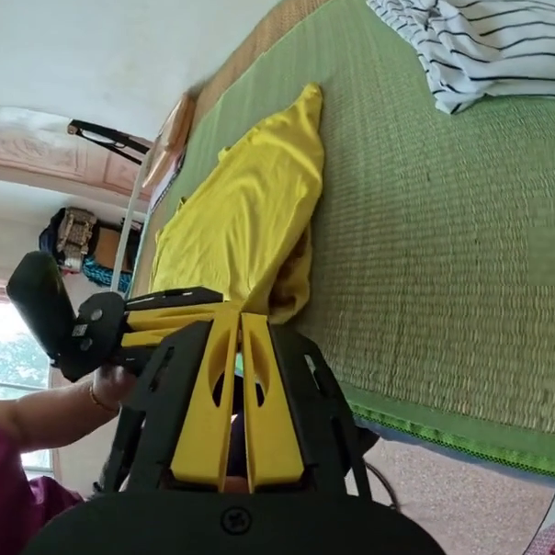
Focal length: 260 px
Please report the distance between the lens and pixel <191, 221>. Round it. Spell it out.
Fifty-eight centimetres
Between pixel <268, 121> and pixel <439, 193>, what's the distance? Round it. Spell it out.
Thirty-one centimetres
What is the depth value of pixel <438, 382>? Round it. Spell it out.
Fifteen centimetres
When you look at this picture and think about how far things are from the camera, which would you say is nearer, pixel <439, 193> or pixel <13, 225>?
Pixel <439, 193>
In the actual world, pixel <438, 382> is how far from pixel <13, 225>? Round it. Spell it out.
Three hundred forty-eight centimetres
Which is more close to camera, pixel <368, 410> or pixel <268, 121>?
Pixel <368, 410>
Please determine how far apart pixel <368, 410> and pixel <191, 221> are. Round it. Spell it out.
Fifty-four centimetres
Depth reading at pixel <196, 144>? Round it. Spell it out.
Seventy-eight centimetres
